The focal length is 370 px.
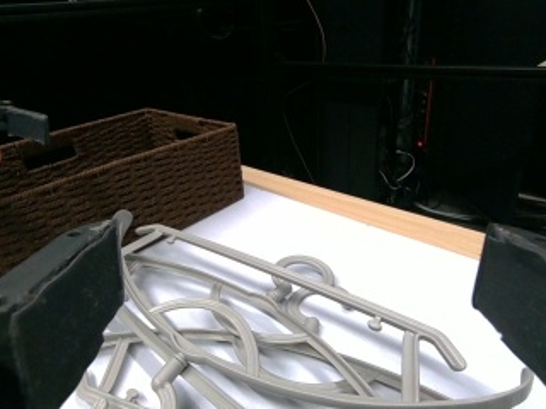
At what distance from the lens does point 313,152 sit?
1651 millimetres

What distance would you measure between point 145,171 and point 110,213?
6.7 cm

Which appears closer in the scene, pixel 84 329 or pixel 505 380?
pixel 84 329

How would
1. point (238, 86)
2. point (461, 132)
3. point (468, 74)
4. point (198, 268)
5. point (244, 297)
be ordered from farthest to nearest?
point (461, 132) → point (238, 86) → point (468, 74) → point (198, 268) → point (244, 297)

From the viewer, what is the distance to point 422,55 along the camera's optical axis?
141.3cm

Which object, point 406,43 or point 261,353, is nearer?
point 261,353

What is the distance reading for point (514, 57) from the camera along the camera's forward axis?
4.071 ft

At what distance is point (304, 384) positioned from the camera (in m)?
0.259

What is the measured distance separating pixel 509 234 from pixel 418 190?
5.725 feet

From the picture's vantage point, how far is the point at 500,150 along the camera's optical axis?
1.338m

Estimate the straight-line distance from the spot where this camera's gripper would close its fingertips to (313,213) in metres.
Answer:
0.422

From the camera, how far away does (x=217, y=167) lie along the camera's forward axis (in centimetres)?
54.2

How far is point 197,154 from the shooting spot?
509 millimetres

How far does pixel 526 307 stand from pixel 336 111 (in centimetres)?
148.7

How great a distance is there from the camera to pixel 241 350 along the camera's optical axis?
31.1 cm

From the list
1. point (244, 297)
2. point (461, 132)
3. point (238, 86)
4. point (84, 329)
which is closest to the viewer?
point (84, 329)

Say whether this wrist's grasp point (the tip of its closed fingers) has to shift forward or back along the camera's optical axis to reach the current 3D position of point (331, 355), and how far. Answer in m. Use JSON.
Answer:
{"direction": "forward", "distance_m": 0.182}

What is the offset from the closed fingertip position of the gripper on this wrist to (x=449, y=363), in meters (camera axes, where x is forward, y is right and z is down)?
(0.131, 0.110, 0.097)

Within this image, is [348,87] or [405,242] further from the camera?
[348,87]

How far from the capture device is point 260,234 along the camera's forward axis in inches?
19.55

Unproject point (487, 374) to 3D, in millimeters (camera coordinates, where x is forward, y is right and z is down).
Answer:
(284, 162, 129)

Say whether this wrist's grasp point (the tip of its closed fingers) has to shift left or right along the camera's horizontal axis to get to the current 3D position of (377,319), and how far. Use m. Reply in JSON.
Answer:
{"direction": "right", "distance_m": 0.077}

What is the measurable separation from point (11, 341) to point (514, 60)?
1537mm

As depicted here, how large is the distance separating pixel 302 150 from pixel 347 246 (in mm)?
1243

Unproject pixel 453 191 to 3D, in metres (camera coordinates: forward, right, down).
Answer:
(1.561, 0.746, -0.053)

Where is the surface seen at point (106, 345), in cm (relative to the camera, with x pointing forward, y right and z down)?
(32.5, -14.8, 12.6)

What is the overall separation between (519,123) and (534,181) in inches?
23.56
